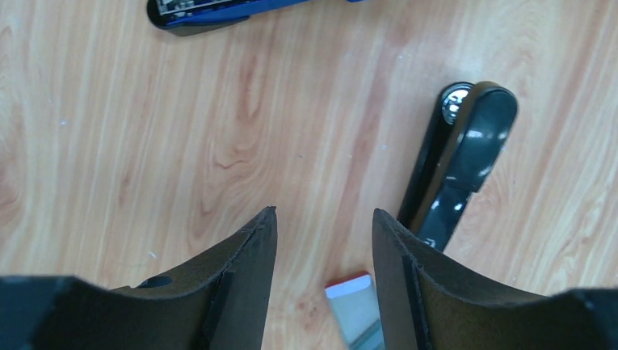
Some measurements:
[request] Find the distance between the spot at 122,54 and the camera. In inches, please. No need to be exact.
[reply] Roughly 11 inches from the viewpoint.
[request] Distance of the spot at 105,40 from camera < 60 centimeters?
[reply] yes
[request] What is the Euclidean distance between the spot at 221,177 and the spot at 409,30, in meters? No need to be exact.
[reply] roughly 0.18 meters
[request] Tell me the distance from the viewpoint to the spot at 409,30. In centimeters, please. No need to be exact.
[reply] The spot at 409,30 sits about 26 centimeters away.
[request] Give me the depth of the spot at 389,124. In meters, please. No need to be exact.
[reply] Looks like 0.27 meters.
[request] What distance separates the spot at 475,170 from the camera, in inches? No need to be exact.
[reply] The spot at 475,170 sits about 8 inches away.
